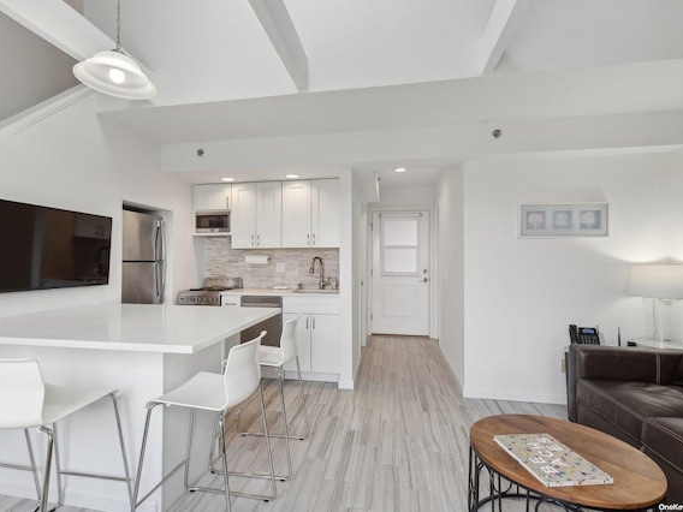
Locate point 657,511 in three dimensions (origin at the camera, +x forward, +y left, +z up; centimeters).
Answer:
(152, -131, -107)

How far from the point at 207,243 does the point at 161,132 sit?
1.58 m

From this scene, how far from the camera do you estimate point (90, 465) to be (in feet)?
5.70

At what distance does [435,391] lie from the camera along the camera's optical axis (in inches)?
138

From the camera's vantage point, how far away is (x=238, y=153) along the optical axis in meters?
3.49

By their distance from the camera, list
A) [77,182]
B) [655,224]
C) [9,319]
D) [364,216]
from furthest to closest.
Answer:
[364,216] > [655,224] > [77,182] > [9,319]

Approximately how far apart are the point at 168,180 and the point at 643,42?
13.1 feet

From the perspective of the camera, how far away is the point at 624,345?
3.18 m

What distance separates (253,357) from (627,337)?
3346 millimetres

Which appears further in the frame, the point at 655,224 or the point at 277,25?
the point at 655,224

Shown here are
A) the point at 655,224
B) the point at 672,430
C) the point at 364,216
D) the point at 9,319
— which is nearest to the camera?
the point at 672,430

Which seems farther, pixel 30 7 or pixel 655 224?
pixel 655 224

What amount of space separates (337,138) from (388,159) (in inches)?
21.0

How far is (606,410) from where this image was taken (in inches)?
85.5

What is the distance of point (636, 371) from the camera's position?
2.41 metres

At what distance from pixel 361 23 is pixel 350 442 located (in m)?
2.83

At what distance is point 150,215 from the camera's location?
3.52 meters

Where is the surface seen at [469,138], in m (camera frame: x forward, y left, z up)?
(3.14, -1.13, 1.04)

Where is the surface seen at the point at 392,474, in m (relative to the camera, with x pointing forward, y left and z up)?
(2.11, -0.30, -1.31)

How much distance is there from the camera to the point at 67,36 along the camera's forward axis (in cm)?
214

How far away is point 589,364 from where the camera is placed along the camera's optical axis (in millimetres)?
2471

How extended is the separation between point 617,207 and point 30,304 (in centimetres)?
472

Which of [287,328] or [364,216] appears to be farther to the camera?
[364,216]
